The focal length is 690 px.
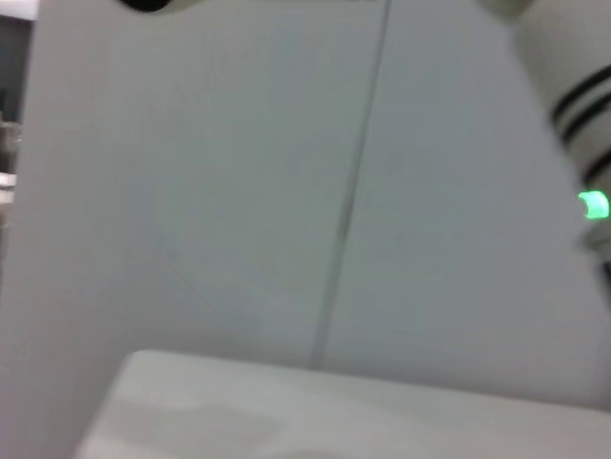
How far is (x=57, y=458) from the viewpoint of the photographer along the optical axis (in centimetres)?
77.8

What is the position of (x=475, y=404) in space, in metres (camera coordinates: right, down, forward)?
(0.189, 0.196, 0.772)

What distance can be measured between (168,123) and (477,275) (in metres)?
0.39

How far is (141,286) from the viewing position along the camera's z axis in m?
0.76

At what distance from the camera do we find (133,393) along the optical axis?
60.2cm

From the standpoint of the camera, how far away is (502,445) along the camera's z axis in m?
0.66

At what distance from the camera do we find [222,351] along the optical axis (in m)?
0.79

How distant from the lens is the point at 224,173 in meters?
0.76

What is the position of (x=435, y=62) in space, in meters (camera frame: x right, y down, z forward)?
(0.143, -0.185, 0.765)

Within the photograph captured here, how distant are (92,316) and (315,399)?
0.875ft

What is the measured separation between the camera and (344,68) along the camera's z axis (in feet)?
2.47

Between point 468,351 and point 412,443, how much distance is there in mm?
235

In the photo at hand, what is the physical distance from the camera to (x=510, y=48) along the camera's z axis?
77.4cm

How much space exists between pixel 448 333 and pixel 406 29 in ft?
1.16
